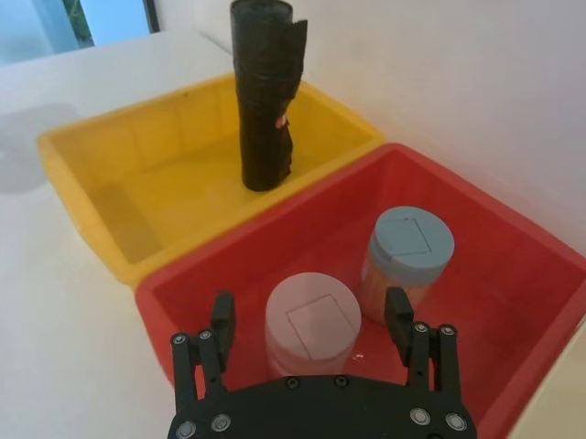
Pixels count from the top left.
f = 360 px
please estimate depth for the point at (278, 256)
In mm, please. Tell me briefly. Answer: From the lens, the point at (278, 256) is about 280mm away.
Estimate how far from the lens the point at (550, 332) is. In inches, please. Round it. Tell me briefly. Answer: The estimated depth of the point at (550, 332) from the camera is 8in.
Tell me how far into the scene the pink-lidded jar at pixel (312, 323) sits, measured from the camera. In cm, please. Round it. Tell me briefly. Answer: In this image, the depth of the pink-lidded jar at pixel (312, 323) is roughly 19cm.
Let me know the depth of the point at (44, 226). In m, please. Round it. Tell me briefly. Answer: Looking through the camera, the point at (44, 226) is about 0.32m away.
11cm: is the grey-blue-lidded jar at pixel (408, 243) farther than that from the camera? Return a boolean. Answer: true
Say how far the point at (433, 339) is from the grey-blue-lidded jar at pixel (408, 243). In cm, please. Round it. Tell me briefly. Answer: The estimated distance from the grey-blue-lidded jar at pixel (408, 243) to the point at (433, 339) is 8cm.
